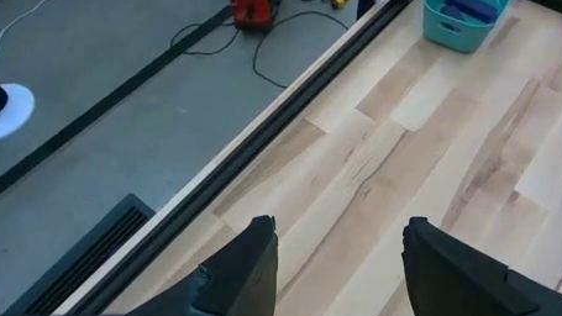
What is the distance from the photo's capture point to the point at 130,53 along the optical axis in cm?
185.1

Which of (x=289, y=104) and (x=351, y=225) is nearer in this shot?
(x=351, y=225)

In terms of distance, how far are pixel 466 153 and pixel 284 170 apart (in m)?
0.227

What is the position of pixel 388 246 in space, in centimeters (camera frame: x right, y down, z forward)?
(12.0, 9.8, 43.7)

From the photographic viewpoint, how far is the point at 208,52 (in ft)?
5.918

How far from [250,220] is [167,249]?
99mm

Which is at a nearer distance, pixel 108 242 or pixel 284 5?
pixel 108 242

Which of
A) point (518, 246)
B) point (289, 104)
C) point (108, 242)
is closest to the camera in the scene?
point (518, 246)

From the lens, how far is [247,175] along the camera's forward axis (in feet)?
1.646

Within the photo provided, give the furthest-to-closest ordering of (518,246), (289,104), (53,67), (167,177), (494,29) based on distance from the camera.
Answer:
(53,67), (167,177), (494,29), (289,104), (518,246)

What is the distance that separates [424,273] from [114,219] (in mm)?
837

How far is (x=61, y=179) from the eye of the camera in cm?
154.3

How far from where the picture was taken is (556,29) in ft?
1.886

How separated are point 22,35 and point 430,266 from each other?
7.779 ft

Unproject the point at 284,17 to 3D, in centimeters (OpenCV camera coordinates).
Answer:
(2.0, -65.0, 187.0)

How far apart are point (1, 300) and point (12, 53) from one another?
1173 millimetres

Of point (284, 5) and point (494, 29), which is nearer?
point (494, 29)

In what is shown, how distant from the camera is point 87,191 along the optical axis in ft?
4.923

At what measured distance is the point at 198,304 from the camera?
0.204ft

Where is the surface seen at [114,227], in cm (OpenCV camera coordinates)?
(-33.4, 14.1, 82.1)

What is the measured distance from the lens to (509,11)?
0.602m

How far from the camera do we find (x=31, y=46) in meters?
1.944

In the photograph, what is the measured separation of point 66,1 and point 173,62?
2.549 feet
